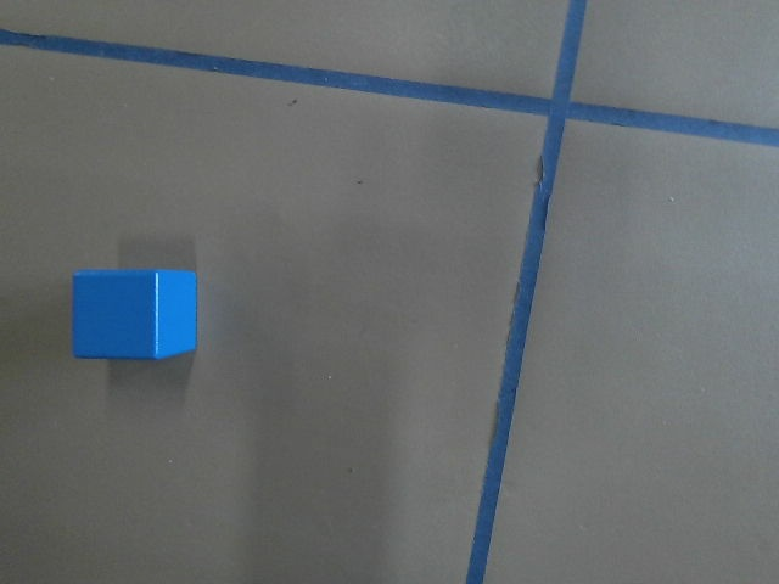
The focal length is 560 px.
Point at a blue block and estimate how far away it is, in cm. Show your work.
Position in the image: (130, 313)
Opposite edges: (135, 270), (135, 358)
Span in the image = 358 - 270 = 88 px
Real span ≈ 4.8 cm
Distance from the camera = focal length * real span / span in the image = 560 * 4.8 / 88 = 30.5 cm
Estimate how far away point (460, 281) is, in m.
0.340
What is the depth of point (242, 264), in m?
0.353
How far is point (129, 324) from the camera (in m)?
0.308
